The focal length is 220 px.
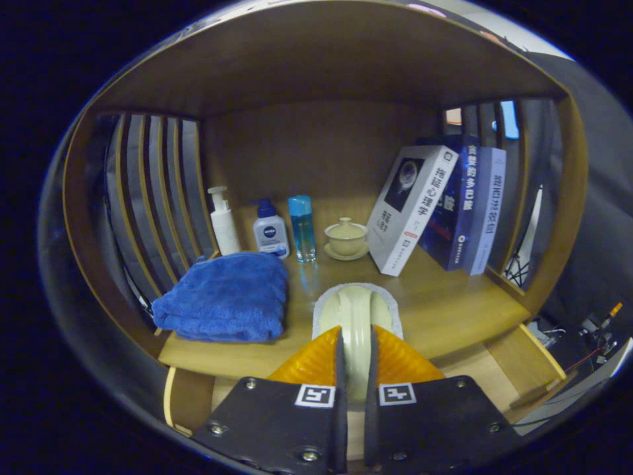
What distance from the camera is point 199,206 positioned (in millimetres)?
403

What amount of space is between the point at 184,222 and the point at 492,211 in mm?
516

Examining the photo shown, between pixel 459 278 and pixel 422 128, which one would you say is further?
pixel 422 128

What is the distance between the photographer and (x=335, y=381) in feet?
0.227

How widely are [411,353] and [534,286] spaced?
0.266 metres

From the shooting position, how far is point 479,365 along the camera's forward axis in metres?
0.215

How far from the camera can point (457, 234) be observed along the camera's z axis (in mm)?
294

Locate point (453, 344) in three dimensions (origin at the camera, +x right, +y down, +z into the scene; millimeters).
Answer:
(150, 143, 181)

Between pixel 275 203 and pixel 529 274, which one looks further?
pixel 275 203

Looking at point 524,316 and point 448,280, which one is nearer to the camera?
point 524,316

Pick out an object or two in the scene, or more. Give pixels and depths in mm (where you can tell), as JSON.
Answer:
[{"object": "brush", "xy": [357, 316]}, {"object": "saucer", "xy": [351, 257], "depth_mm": 388}]

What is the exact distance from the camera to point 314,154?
417 millimetres

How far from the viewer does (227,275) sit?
0.286m

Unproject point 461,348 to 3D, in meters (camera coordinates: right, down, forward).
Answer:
(0.157, 0.146, 0.172)

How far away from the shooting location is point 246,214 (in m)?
0.470

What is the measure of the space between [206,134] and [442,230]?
535 millimetres

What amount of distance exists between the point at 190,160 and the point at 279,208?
237mm

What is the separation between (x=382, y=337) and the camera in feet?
0.358
